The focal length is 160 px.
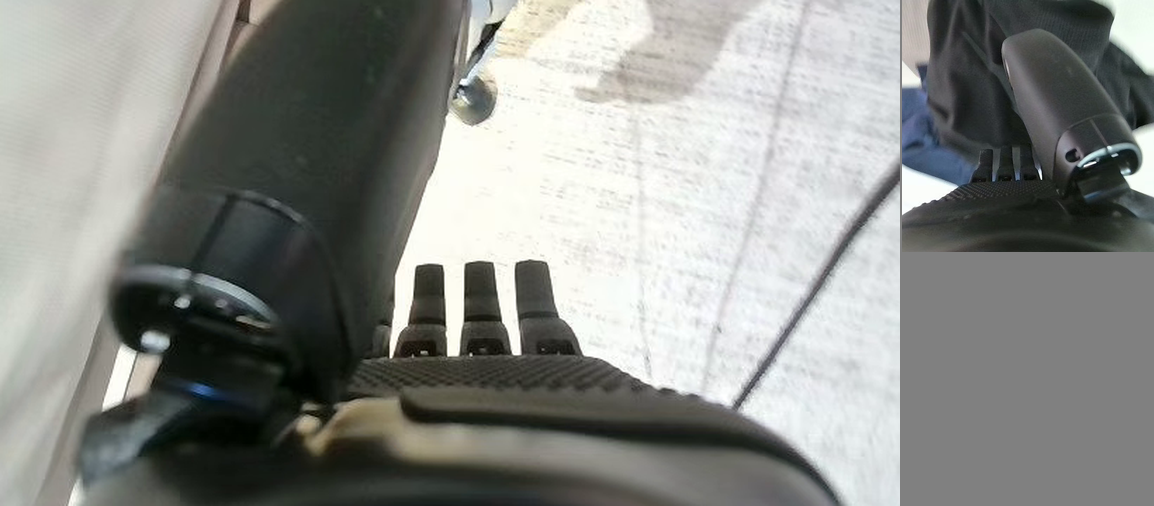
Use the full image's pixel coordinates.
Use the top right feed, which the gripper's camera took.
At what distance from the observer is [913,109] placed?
0.233m

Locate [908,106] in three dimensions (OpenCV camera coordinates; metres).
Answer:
(-0.182, -0.029, 0.233)

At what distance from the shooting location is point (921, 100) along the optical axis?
23.1 centimetres

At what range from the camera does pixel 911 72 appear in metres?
0.261

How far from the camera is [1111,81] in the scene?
0.181 m

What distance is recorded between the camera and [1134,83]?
0.629 feet

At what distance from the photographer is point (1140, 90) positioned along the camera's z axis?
194mm

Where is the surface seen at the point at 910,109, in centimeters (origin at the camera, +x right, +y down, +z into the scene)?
(-17.8, -2.5, 23.3)

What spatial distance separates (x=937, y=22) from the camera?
158mm

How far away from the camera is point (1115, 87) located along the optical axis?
0.606 feet

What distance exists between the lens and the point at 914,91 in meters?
0.233
